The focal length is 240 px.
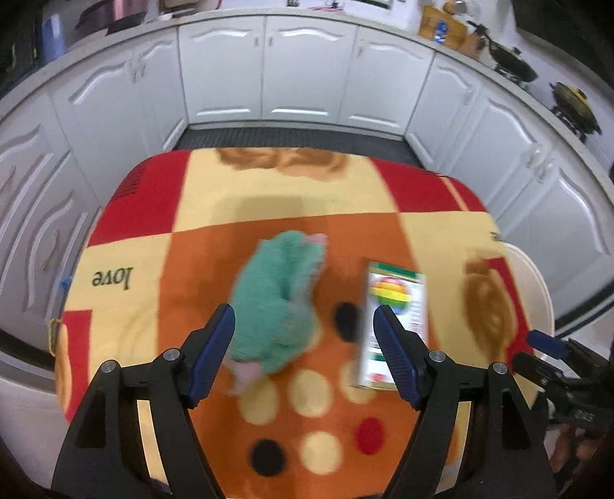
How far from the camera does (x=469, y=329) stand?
19.5cm

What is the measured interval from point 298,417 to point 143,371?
0.126 meters

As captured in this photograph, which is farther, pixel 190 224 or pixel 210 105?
pixel 210 105

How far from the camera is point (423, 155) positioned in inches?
46.36

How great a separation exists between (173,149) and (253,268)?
1.315 metres

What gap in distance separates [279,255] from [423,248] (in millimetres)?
167

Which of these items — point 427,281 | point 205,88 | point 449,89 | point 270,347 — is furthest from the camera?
point 205,88

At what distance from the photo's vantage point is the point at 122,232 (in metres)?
0.213

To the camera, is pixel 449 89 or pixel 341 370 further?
pixel 449 89

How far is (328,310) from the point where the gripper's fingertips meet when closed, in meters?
0.070

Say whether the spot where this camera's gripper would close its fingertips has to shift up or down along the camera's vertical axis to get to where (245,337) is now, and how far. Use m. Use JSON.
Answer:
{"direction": "down", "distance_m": 0.020}

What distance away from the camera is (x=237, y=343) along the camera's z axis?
0.140 metres

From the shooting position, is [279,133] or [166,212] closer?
[166,212]

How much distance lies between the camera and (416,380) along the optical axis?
0.065m

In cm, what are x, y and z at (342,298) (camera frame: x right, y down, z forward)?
(3.4, 4.1, 20.3)

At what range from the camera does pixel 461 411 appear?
0.481 ft

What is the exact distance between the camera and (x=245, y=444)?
12.6cm

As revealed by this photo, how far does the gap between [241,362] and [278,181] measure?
0.681ft

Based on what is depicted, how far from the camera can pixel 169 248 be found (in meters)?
0.210

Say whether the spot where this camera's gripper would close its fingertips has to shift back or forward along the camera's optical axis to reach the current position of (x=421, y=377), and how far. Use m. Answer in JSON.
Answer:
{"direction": "back", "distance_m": 0.065}

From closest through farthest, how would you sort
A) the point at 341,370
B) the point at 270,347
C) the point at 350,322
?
the point at 270,347 < the point at 341,370 < the point at 350,322

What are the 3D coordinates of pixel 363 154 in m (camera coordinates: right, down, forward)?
(0.341, -0.547, 1.237)

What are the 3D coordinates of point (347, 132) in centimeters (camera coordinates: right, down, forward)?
(27.3, -75.5, 135.0)

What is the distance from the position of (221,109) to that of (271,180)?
1.232 m

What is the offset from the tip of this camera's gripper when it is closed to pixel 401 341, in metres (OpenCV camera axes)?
(0.039, 0.001, -0.047)

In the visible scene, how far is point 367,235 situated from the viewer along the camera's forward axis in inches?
9.62

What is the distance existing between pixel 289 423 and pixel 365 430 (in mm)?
60
